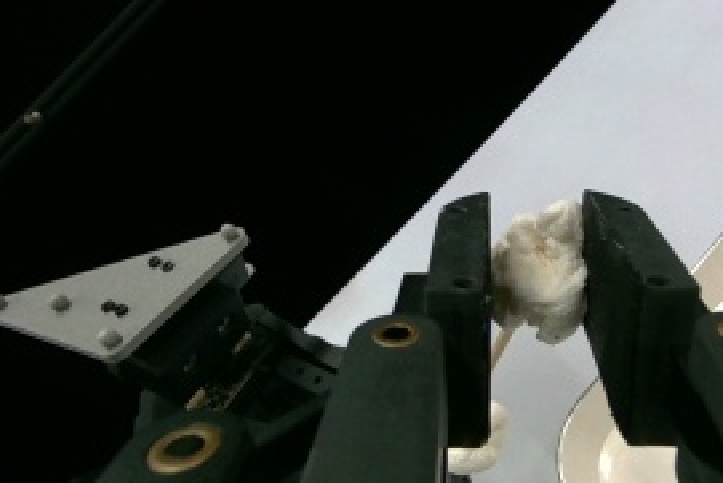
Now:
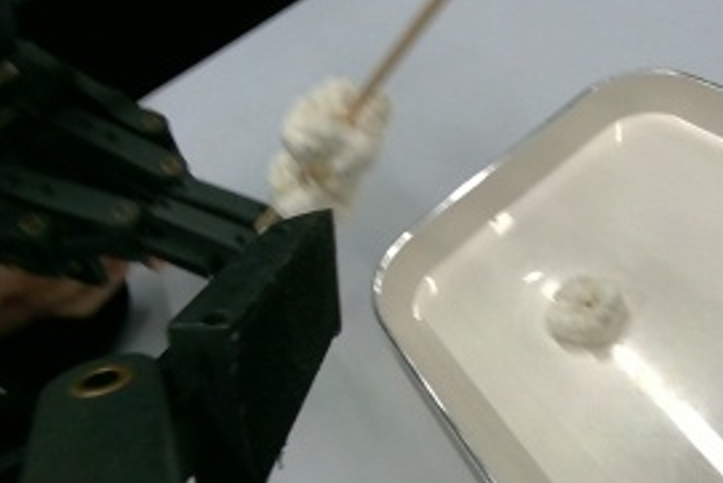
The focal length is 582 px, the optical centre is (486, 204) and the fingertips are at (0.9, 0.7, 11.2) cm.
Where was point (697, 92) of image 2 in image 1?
out of view
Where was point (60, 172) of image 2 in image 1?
[283, 409]
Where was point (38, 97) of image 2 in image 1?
[266, 355]
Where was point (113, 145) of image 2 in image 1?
[317, 386]
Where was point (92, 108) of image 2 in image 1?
[302, 354]
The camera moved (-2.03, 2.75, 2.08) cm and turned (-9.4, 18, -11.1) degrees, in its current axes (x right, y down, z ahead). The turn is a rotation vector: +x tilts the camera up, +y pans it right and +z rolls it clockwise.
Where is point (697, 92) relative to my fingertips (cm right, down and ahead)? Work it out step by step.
In image 1: out of view, so can't triangulate
Depth by eye ≈ 22.4 cm
Right of the camera = (x - centre x) · depth / focal length = (697 - 486) · 22.4 / 582 = 8.1 cm
Down from the camera = (y - centre y) · depth / focal length = (92 - 204) · 22.4 / 582 = -4.3 cm
From the fingertips = (right, down, depth) - fingertips = (8.1, -4.3, 22.4) - (0.9, 0.7, 11.2) = (7.2, -5.0, 11.2) cm
Is that point where the fingertips would close? no
